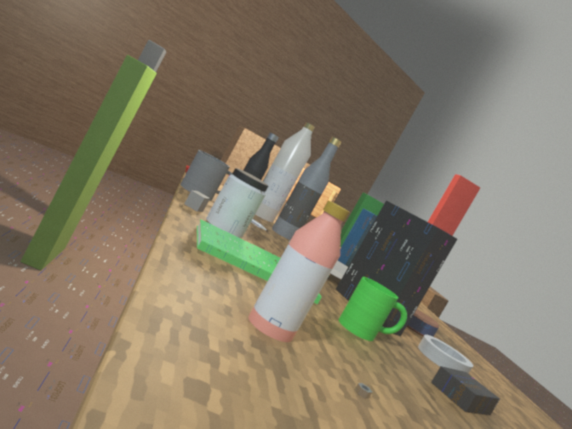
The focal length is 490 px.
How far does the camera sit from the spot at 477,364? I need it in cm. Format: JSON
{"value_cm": 104.7}
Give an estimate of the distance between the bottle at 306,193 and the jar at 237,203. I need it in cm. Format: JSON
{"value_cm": 38.7}
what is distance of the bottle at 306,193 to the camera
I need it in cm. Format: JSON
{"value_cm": 131.7}
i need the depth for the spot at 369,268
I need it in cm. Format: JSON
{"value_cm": 96.7}
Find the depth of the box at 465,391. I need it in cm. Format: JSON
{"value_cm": 69.0}
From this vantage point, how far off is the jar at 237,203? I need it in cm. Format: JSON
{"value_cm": 96.0}
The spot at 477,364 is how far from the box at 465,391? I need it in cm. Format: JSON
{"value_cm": 39.8}
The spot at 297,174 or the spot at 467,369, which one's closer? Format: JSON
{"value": "spot at 467,369"}
